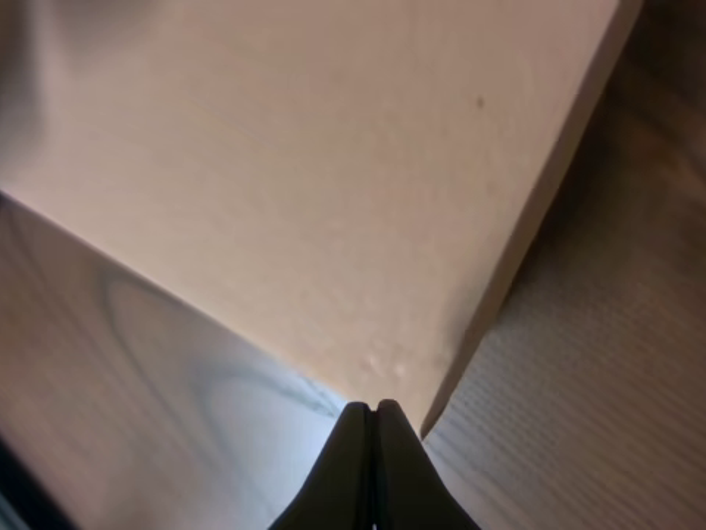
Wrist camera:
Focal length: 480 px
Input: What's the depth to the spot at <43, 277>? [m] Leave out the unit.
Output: 0.327
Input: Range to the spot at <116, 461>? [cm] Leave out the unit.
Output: 31.4
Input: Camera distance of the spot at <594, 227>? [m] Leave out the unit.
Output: 0.199
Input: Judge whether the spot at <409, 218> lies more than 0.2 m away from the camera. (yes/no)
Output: No
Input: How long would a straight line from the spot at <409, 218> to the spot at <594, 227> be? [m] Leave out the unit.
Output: 0.117
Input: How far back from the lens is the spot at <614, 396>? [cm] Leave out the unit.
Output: 20.0
